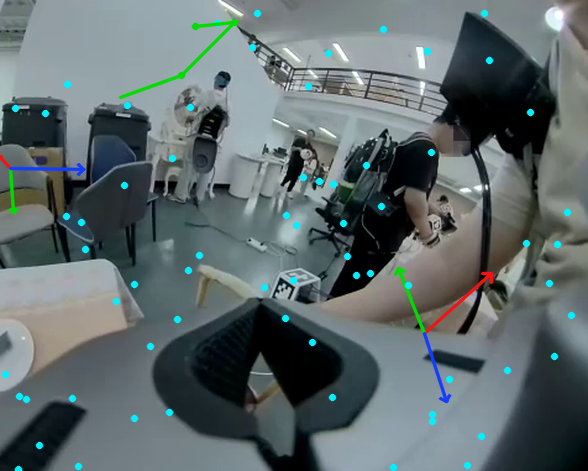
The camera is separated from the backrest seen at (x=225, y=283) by 51 cm.
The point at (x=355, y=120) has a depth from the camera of 383 cm.
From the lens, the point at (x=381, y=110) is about 340 cm away.
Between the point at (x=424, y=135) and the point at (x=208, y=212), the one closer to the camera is the point at (x=424, y=135).
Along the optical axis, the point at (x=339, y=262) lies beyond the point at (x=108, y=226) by 174 cm.
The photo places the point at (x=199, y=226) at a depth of 187 cm.
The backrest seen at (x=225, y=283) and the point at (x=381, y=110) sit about 454 cm from each other.
